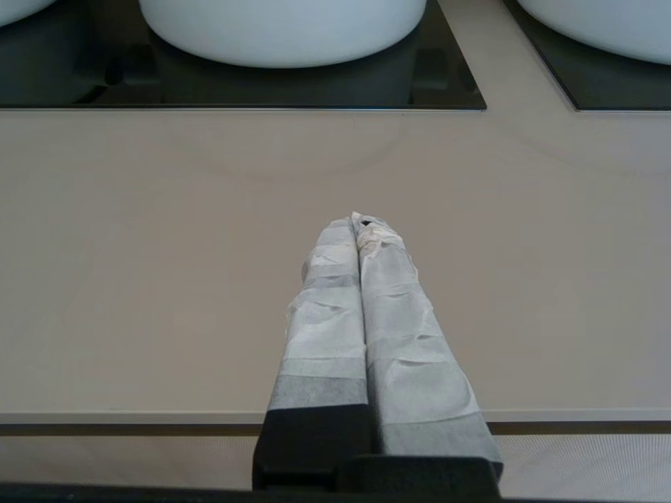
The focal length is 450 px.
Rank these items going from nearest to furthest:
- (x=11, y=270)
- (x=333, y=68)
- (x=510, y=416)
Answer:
(x=510, y=416) → (x=11, y=270) → (x=333, y=68)

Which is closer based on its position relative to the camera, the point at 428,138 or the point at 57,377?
the point at 57,377

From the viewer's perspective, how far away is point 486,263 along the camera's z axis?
283 mm

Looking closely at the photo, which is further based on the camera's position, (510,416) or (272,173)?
(272,173)

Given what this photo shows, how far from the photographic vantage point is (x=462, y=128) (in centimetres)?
36.9

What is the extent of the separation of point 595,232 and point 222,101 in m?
0.30

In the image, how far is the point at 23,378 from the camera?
0.734ft

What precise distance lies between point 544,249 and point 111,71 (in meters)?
0.40

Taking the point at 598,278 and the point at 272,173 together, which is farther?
the point at 272,173

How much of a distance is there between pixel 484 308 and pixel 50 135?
34.8cm

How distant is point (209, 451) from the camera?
0.21 m

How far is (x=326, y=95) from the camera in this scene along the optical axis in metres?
0.39

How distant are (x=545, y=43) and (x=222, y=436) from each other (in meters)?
0.47

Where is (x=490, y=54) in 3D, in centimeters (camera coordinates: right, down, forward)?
(15.2, -19.3, 44.6)

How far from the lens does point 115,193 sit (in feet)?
1.02

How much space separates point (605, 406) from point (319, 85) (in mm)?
322

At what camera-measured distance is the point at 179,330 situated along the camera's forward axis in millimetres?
245

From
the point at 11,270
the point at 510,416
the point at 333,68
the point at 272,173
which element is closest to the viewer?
the point at 510,416

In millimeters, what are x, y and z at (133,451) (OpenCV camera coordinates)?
(-98, 97, 212)

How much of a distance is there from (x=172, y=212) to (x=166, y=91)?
0.15 metres

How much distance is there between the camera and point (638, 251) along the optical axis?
0.29m

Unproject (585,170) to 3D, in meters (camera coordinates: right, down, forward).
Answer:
(0.186, -0.060, 0.341)

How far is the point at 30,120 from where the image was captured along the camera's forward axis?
0.36m
